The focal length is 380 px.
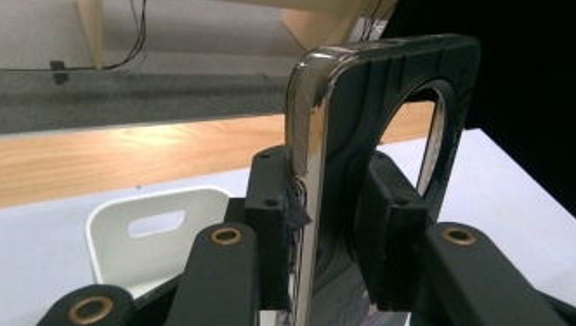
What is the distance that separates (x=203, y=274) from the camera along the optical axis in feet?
0.204

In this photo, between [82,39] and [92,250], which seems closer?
[92,250]

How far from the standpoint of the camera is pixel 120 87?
147.1 cm

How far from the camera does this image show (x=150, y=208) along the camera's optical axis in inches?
9.71

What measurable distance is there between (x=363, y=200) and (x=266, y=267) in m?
0.028

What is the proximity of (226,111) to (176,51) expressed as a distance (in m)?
0.458

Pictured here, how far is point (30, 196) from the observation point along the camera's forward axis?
33.4cm

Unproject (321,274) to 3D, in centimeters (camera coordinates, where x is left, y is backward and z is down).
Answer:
(-0.8, -9.2, 2.8)

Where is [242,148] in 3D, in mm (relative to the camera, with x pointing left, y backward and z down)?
(59, -476, -19)

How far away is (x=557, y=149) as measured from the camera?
1072 millimetres

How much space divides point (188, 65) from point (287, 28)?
0.843 metres

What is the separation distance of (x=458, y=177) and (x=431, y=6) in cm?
110.6

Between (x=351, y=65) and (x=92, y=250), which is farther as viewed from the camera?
(x=92, y=250)

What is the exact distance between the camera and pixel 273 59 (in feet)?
6.614

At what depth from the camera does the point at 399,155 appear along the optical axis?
54.8cm

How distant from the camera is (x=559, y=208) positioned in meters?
0.589

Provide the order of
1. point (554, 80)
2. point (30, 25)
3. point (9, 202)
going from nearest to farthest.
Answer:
point (9, 202) < point (554, 80) < point (30, 25)

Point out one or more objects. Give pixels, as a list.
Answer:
- phone case (380, 125)
